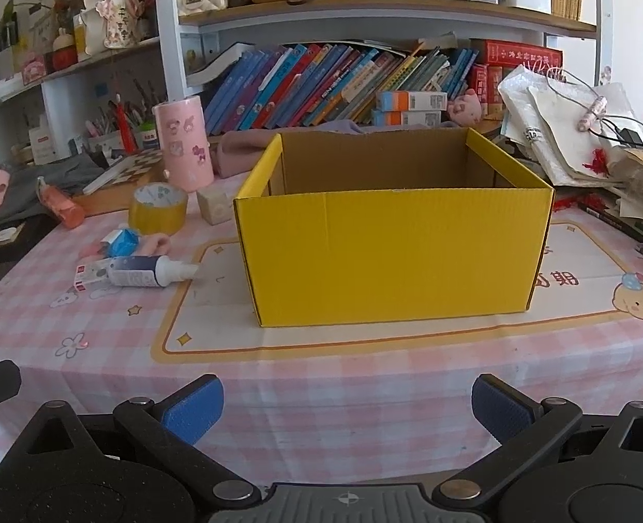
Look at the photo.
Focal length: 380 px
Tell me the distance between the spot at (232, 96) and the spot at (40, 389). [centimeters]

71.5

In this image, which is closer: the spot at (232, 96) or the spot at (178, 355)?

spot at (178, 355)

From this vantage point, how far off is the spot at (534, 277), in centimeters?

29.3

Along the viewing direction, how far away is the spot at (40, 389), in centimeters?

30.8

